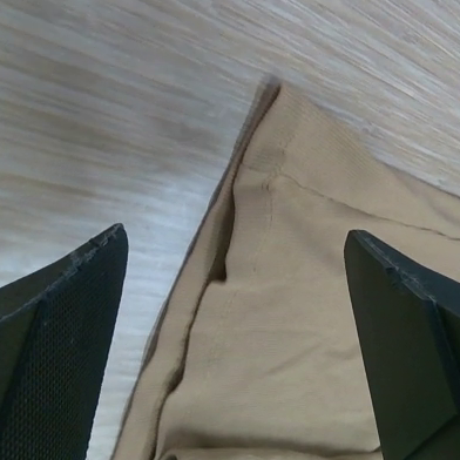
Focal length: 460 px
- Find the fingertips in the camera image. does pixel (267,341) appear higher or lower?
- In the camera image, pixel (267,341) appears lower than the fingertips.
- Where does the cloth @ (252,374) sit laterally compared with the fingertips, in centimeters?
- 0.5 centimetres to the right, more or less.
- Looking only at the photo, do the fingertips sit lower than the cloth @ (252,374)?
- No.
